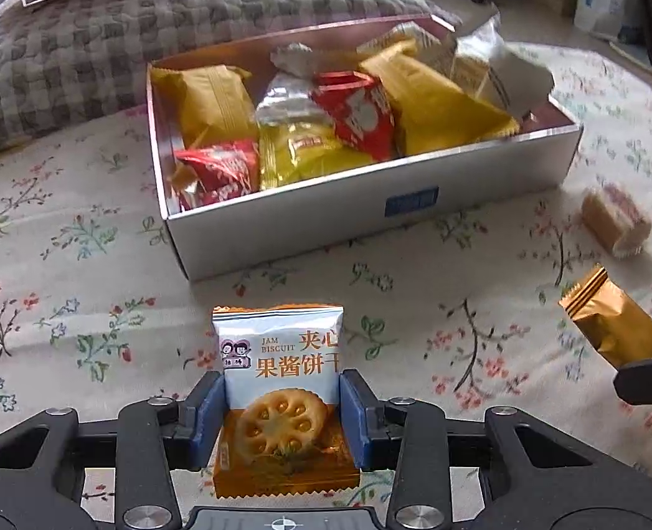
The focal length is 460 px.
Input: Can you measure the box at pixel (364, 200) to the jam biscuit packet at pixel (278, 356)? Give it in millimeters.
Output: 113 millimeters.
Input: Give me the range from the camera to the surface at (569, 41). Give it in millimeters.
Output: 1339 millimeters.
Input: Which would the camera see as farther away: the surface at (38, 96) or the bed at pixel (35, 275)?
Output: The surface at (38, 96).
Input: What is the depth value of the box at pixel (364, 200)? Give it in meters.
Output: 0.233 meters.
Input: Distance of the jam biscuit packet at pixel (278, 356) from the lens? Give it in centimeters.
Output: 14.5 centimeters.
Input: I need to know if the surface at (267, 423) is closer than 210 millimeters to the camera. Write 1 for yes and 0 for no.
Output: 1
